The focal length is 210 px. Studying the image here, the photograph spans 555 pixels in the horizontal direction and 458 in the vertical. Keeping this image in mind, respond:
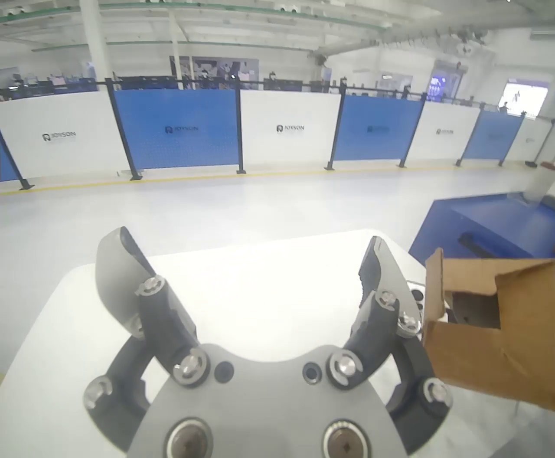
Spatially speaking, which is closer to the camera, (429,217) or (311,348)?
(311,348)

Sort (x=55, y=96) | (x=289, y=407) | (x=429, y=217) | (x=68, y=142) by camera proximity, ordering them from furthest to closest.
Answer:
(x=68, y=142) > (x=55, y=96) > (x=429, y=217) > (x=289, y=407)

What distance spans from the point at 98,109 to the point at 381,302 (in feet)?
11.56

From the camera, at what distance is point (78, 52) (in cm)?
274.2

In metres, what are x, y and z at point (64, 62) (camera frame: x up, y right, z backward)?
(2.520, -3.108, -2.764)

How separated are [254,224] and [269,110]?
5.597 feet

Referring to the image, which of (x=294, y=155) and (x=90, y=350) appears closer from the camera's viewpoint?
(x=90, y=350)

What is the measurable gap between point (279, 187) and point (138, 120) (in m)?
2.00

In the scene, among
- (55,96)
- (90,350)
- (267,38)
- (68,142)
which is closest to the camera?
(90,350)

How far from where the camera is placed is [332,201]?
2.52m

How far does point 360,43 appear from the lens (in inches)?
162.70

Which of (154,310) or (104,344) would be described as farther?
(104,344)

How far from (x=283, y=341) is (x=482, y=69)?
7173 millimetres

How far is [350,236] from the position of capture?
2.375 feet

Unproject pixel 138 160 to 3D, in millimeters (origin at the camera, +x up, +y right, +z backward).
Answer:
(953, -1824, -2828)

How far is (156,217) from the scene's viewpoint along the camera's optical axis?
213.3cm

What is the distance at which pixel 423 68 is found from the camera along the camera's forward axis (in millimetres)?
4339

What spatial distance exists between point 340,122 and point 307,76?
215.4 centimetres

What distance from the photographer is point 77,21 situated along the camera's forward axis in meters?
2.58

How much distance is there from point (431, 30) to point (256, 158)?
4.87m

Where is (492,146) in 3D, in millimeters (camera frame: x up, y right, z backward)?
(1593, 4287, -3648)

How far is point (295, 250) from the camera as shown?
2.145ft

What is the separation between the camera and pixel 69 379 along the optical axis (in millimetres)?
333
